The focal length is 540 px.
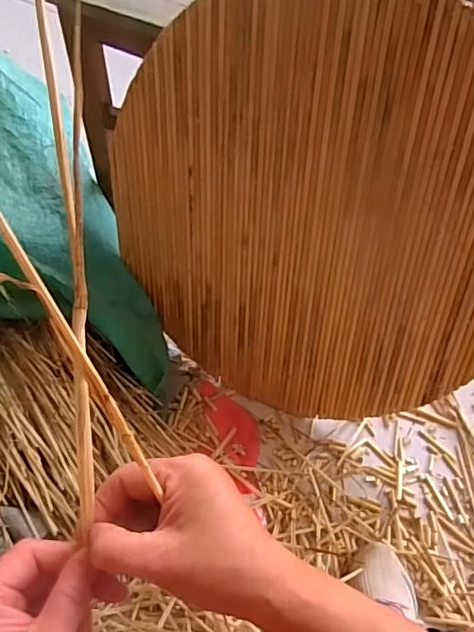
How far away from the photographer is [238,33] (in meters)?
0.653

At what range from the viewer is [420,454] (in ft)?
2.844

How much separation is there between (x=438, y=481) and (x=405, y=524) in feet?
0.307

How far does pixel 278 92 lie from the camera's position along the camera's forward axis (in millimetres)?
664

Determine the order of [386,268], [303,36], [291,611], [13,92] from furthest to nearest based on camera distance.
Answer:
[13,92]
[386,268]
[303,36]
[291,611]

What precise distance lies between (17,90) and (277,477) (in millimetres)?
818

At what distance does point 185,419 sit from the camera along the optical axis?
85.8 centimetres

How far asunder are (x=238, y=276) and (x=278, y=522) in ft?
1.218

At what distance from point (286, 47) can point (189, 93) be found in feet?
0.419

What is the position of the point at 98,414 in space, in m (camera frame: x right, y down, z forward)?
(-0.194, 0.143, 0.744)

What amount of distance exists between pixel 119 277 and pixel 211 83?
0.298m

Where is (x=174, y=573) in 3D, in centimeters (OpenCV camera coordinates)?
(-3.1, 12.8, 25.0)

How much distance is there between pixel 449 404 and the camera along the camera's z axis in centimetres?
91.1

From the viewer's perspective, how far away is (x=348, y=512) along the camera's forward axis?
798 mm

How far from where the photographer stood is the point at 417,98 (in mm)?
611

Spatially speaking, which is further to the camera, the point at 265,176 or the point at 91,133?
the point at 91,133

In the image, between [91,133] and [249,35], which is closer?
[249,35]

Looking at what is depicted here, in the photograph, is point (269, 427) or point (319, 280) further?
point (269, 427)

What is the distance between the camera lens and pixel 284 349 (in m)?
0.835

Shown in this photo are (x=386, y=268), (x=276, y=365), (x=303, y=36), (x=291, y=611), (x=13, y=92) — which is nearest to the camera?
(x=291, y=611)

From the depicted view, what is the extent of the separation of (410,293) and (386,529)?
35.9cm

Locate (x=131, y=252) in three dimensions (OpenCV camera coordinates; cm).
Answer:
(-16.1, -8.7, 84.8)

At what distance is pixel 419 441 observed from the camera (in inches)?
34.72
